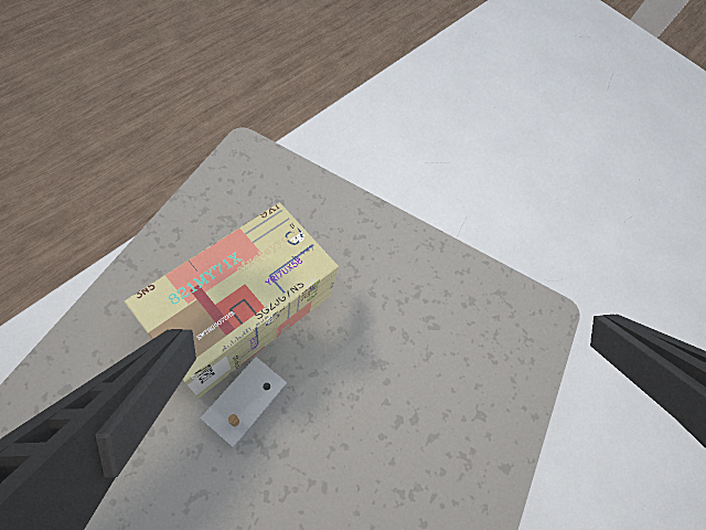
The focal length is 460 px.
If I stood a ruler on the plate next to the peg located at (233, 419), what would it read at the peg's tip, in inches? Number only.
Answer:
0.7
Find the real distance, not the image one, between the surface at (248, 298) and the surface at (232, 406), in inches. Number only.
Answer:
3.4
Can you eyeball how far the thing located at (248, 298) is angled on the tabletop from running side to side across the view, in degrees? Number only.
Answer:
42
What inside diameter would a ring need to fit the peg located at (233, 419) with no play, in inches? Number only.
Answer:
0.3
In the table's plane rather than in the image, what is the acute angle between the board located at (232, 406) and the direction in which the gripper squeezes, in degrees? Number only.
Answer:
51
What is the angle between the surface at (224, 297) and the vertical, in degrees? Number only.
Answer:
90
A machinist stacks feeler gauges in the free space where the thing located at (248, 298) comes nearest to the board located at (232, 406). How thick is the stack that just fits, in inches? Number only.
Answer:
0.2
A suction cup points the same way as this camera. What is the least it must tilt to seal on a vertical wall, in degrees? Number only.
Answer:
63
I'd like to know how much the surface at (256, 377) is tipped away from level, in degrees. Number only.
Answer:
0
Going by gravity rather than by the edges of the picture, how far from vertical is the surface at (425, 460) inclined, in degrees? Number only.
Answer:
90
